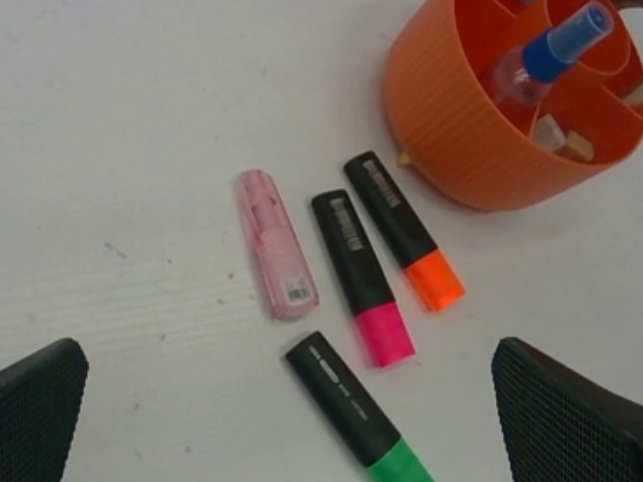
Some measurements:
Query: For my depth test, please say which of pixel (299, 28) and the organiser at (448, 114) is the farther object.
A. pixel (299, 28) B. the organiser at (448, 114)
Result: A.
Query: Farther one, pixel (311, 428) or pixel (580, 250)?
A. pixel (311, 428) B. pixel (580, 250)
Result: B.
Query: Please tell me whether pixel (353, 400) or pixel (395, 264) is farther from the camera.
A. pixel (395, 264) B. pixel (353, 400)
Result: A.
Query: How far is pixel (580, 250) to the organiser at (448, 114)?
A. 37 centimeters B. 18 centimeters
Result: B.
Query: what depth is pixel (231, 409) at
A. 34 centimeters B. 9 centimeters C. 4 centimeters D. 17 centimeters
Result: A.
Query: How far from the camera would you say pixel (67, 255) is?
A. 22 centimeters B. 10 centimeters C. 15 centimeters D. 33 centimeters
Result: D.
